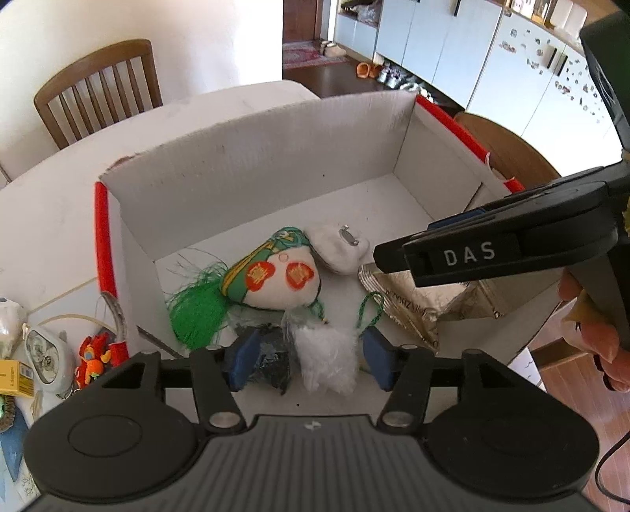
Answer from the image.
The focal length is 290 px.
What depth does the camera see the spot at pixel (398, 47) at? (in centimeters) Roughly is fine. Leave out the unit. 177
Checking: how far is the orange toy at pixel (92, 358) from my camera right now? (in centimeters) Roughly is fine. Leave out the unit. 18
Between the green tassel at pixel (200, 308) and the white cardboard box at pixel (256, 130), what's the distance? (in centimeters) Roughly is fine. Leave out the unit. 15
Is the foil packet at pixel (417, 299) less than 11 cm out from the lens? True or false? false
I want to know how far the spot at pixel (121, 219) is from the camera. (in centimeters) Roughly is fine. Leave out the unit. 19
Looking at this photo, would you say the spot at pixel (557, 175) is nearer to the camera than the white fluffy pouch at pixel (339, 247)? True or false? false
